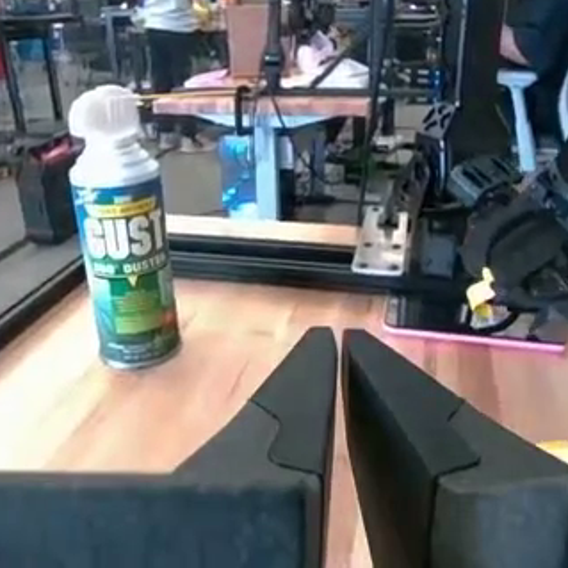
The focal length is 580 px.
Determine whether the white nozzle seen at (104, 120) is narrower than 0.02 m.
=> no
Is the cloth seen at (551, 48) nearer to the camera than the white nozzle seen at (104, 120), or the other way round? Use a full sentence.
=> In the comparison between the white nozzle seen at (104, 120) and the cloth seen at (551, 48), the closer to the camera is the white nozzle.
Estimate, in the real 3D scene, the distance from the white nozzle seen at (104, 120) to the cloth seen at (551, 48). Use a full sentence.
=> In the real scene, the white nozzle seen at (104, 120) and the cloth seen at (551, 48) are separated by 80.3 in, point to point.
